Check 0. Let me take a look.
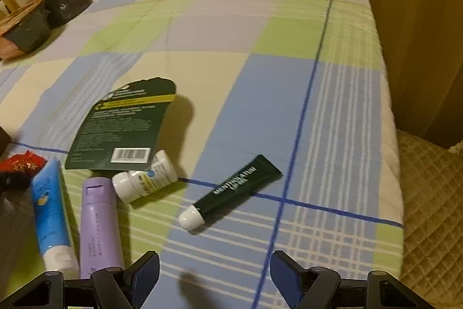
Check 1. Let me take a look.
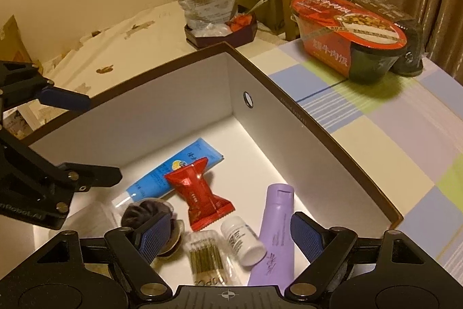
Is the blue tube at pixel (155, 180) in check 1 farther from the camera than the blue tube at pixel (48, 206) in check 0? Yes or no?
yes
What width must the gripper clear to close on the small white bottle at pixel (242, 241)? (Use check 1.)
2.6 centimeters
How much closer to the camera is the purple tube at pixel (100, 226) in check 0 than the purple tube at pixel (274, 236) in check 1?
3.3 centimeters
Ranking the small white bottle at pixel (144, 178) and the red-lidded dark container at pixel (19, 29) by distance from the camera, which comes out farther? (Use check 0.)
the red-lidded dark container
